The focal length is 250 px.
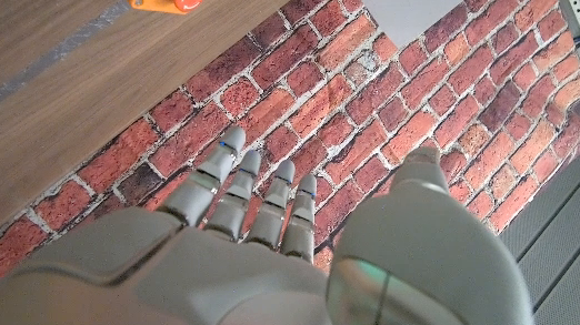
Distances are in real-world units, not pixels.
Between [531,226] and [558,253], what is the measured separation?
0.149 metres

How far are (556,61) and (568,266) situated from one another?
3.242 feet

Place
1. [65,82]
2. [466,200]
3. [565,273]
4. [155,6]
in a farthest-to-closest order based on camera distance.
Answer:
[565,273] → [466,200] → [65,82] → [155,6]

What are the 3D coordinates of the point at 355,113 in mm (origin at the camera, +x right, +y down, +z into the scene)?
(164, -111, 628)

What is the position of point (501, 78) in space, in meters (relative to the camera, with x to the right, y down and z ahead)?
(0.620, -0.226, 0.735)

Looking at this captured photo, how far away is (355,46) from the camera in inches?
25.21

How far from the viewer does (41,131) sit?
14.28 inches

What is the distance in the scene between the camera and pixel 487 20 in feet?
2.407

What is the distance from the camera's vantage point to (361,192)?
0.621 meters

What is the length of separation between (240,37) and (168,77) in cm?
18.6

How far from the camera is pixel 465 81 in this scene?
0.709m

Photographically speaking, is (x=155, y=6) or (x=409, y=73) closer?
(x=155, y=6)

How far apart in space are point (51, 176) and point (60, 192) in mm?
52

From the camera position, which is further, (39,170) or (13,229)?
(13,229)

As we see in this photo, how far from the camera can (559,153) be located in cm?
71.8

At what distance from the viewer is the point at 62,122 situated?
0.380 m

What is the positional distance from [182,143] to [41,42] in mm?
298

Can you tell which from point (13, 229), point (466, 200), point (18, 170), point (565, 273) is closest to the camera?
point (18, 170)

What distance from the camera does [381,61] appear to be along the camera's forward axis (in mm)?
654

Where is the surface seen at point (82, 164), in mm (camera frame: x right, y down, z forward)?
(-428, 6, 517)

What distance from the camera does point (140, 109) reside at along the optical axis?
1.694 ft

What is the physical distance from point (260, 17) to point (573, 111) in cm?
97.3

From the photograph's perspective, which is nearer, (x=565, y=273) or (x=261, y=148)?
(x=261, y=148)
